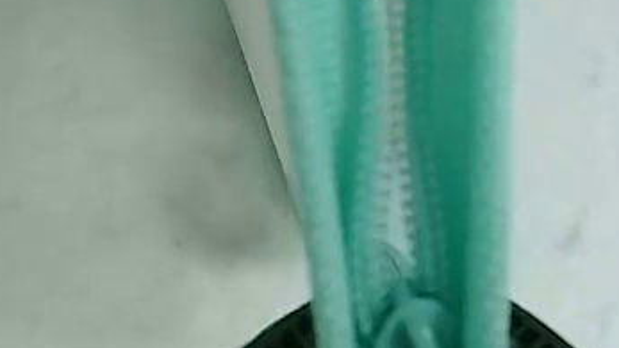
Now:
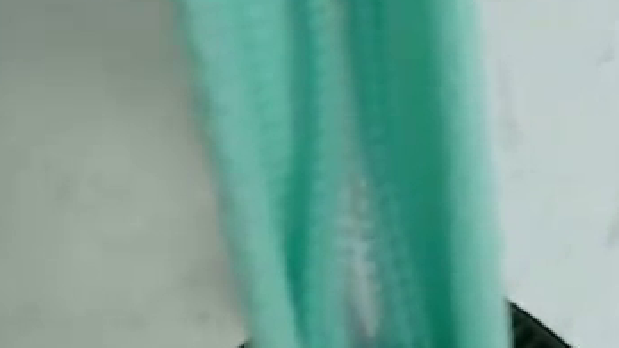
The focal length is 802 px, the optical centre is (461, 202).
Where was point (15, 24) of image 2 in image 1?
out of view
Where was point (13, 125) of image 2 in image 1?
[41, 66]
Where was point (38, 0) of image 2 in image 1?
out of view
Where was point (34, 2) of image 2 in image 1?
out of view
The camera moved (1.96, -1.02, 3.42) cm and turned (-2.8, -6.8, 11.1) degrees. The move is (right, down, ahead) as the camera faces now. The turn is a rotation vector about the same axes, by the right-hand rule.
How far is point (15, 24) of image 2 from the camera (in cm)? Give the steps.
In image 1: out of view, so can't triangulate
Estimated depth ≈ 22.5 cm
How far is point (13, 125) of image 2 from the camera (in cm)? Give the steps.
In image 1: (41, 66)
Lens distortion: small
Corrected for the turn = (41, 66) rotated by (2.8, 6.8, -11.1) degrees = (132, 105)
Parallax in x = 132 − 13 = 119 px
Pixels from centre = 132 − 461 = -329 px
Depth = (focal length × move right − pixels from centre × move ahead) ÷ parallax = (802 × 1.96 − (-329) × 3.42) ÷ 119 = (1571.92 − (-1125.18)) ÷ 119 = 2697.1 ÷ 119 = 22.7 cm
